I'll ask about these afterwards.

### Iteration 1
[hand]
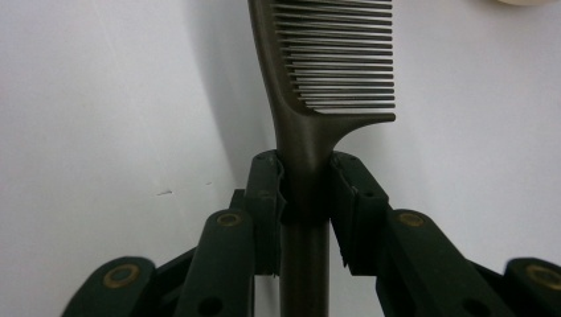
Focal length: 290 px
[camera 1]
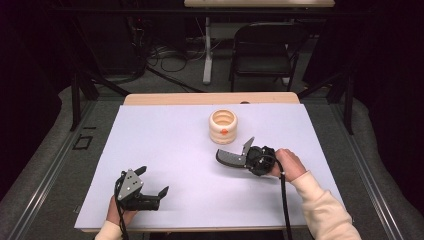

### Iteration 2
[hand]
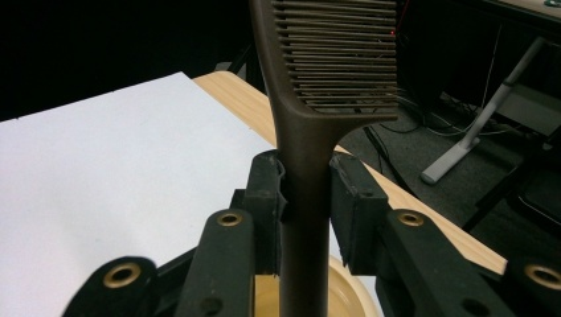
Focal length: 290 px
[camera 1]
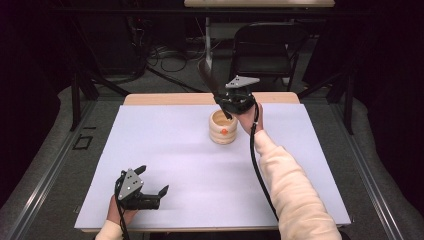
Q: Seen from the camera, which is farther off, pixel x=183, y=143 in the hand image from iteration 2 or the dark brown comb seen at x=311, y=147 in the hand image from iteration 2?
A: Pixel x=183, y=143 in the hand image from iteration 2.
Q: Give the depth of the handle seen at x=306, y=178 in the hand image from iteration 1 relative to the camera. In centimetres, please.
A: 9.1 cm.

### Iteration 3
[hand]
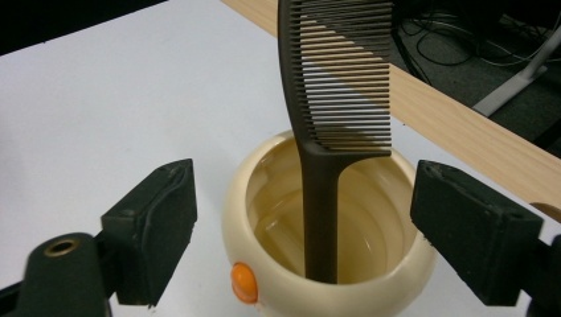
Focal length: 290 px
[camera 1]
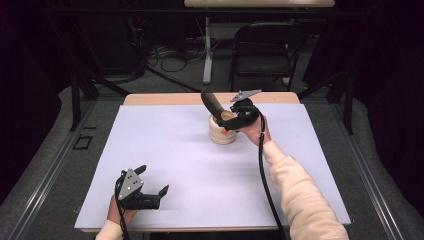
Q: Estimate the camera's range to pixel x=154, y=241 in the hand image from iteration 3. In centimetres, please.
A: 6.7 cm.
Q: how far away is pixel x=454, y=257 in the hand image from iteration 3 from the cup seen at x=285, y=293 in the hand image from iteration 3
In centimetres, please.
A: 6.3 cm.
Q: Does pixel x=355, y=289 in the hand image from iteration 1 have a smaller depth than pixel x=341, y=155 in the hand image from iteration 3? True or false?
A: False.
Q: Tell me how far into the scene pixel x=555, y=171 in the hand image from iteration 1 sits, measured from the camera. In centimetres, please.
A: 17.4 cm.
